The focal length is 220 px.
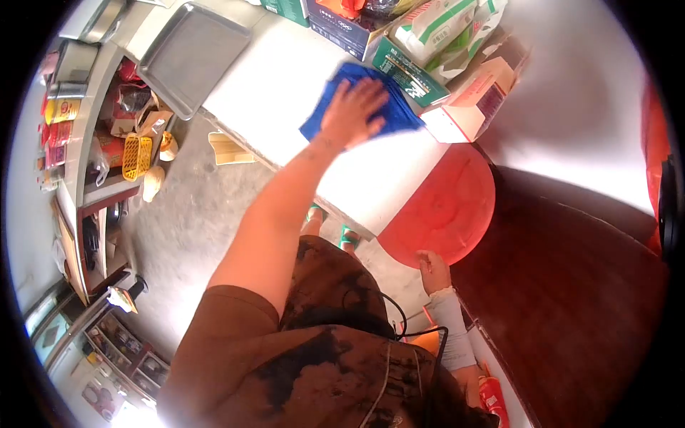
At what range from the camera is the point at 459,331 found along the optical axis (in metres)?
0.38

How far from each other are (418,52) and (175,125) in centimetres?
141.0

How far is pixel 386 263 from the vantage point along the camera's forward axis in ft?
4.36

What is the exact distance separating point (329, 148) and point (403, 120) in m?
0.20

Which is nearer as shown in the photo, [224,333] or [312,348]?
[224,333]

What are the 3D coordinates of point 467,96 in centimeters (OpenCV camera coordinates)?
(21.1, -19.3, 28.7)

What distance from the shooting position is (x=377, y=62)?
0.40m

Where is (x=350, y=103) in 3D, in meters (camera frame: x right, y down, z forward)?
(0.019, -0.233, 0.431)

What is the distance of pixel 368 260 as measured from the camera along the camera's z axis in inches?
52.49

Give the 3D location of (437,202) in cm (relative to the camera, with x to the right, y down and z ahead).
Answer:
(34.9, -3.3, 74.3)

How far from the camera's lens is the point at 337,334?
0.24m

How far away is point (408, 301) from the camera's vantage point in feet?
4.44

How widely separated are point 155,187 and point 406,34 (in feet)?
5.07

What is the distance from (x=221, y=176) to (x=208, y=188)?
12.6 cm

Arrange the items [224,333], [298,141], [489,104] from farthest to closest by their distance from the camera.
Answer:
[298,141]
[489,104]
[224,333]

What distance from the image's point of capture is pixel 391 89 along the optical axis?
43.7 cm

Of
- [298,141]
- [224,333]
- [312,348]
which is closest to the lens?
[224,333]

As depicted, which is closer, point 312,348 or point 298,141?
point 312,348

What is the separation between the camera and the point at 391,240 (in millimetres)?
766

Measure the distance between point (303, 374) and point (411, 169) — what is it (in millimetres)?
461

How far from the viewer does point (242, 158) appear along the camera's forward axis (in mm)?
1121

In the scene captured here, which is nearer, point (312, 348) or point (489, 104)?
point (312, 348)

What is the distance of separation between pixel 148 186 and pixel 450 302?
1.70 meters
